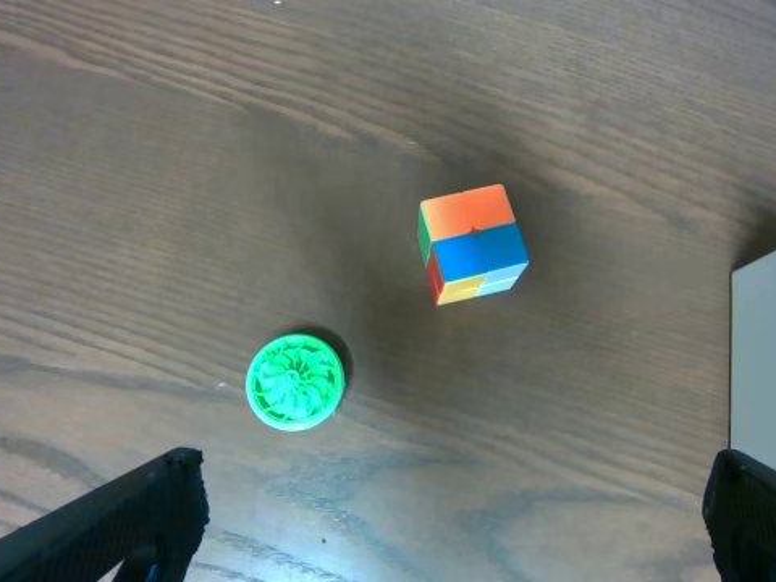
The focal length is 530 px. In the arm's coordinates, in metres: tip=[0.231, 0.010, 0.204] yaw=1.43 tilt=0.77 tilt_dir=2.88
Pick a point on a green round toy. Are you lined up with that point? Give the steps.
Green round toy: pixel (295, 374)
Going straight down, the gripper lands at: (401, 462)
Offset right in the picture ≈ -0.060 m
Offset up in the picture ≈ 0.044 m
Picture right, in the arm's axes = (cos(yaw), sin(yaw)) = (cos(1.43), sin(1.43)) = (0.140, 0.990)
Picture up, in the arm's axes = (-sin(yaw), cos(yaw)) = (-0.990, 0.140)
Move = offset right × picture right + offset up × picture up = -0.060 × (0.140, 0.990) + 0.044 × (-0.990, 0.140) = (-0.052, -0.053) m
Target = tip + move = (0.231, 0.010) + (-0.052, -0.053) = (0.179, -0.043) m
Length of the move = √((-0.052)² + (-0.053)²) = 0.074 m
Lined up (within 0.02 m)? 0.074 ≥ 0.02, so no
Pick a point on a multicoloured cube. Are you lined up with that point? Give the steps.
Multicoloured cube: pixel (471, 241)
Going straight down, the gripper lands at: (401, 462)
Offset right in the picture ≈ 0.032 m
Offset up in the picture ≈ 0.115 m
Picture right, in the arm's axes = (cos(yaw), sin(yaw)) = (cos(1.43), sin(1.43)) = (0.140, 0.990)
Picture up, in the arm's axes = (-sin(yaw), cos(yaw)) = (-0.990, 0.140)
Move = offset right × picture right + offset up × picture up = 0.032 × (0.140, 0.990) + 0.115 × (-0.990, 0.140) = (-0.109, 0.048) m
Target = tip + move = (0.231, 0.010) + (-0.109, 0.048) = (0.122, 0.058) m
Length of the move = √((-0.109)² + 0.048²) = 0.119 m
Lined up (within 0.02 m)? 0.119 ≥ 0.02, so no
